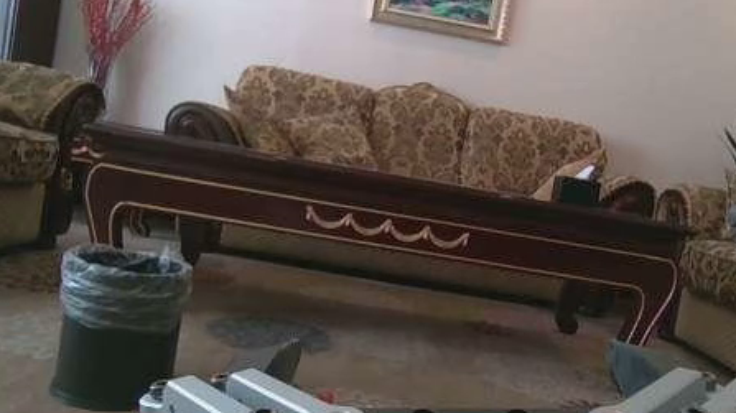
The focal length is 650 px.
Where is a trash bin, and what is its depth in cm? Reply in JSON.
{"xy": [122, 298], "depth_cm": 117.2}
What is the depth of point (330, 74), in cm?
382.6
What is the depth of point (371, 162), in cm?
332.5
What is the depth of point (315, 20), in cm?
379.8
